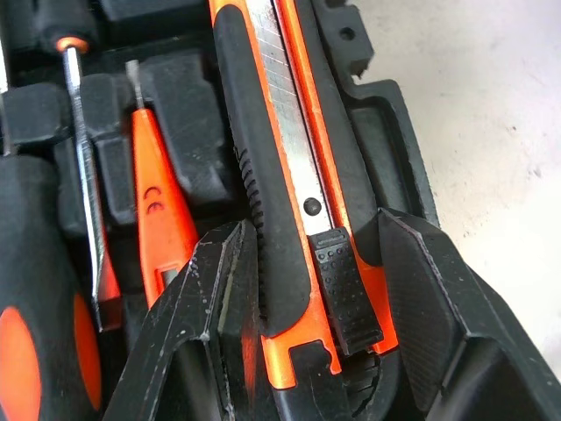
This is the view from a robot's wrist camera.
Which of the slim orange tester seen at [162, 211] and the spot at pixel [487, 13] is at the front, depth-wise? The slim orange tester seen at [162, 211] is the nearer one.
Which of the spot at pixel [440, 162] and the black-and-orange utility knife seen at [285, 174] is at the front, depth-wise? The black-and-orange utility knife seen at [285, 174] is the nearer one.
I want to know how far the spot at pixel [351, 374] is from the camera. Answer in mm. It's 92 mm away.
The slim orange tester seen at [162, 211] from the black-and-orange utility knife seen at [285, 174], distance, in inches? Around 1.4 in, point to point.
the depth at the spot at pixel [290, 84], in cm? Estimated at 10.3 cm.
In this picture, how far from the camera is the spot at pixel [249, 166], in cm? I'd estimate 9.9 cm.
